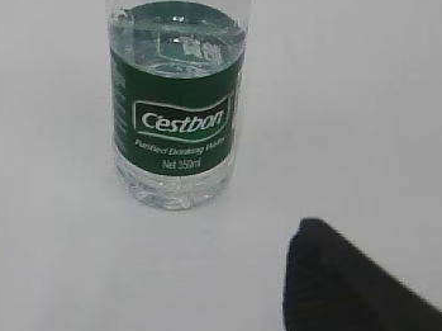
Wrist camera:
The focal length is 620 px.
How far in front of the end effector tip, along its axis, is the bottle at x=176, y=36? Use cm. Just the number.
Answer:
12.6
Looking at the image, how far left or right of the fingertips is the bottle at x=176, y=36? Use cm. Just the number. Use signs: + is right.
Answer:
+1.9
